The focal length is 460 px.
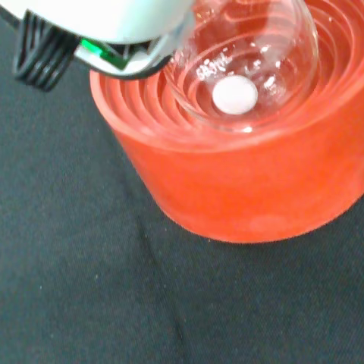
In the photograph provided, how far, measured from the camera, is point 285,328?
5.54 inches

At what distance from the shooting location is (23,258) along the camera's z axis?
18.1 cm

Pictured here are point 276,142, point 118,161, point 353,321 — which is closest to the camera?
point 276,142

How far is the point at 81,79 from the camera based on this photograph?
0.23 metres

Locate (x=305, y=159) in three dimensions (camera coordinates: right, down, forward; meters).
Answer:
(0.033, -0.006, 0.125)

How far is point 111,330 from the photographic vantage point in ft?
0.51

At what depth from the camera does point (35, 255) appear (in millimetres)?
181

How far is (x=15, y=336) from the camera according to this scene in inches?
6.43

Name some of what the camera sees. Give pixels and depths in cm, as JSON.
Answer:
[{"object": "stand", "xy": [266, 190], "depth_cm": 13.2}, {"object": "small white pellet", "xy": [235, 95], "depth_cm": 14.4}, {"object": "flask", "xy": [245, 69], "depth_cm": 14.6}]

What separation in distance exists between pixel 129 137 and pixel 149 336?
2.59 inches

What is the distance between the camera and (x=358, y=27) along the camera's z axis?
0.14 m

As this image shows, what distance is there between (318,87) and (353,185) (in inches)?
1.30

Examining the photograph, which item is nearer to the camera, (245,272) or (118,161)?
(245,272)

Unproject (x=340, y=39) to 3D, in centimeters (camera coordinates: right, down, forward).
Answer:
(5.0, -4.5, 14.5)

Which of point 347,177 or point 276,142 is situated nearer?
point 276,142

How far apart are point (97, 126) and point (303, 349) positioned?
0.424 ft

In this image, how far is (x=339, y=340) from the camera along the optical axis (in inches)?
5.31

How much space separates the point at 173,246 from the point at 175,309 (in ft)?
0.07
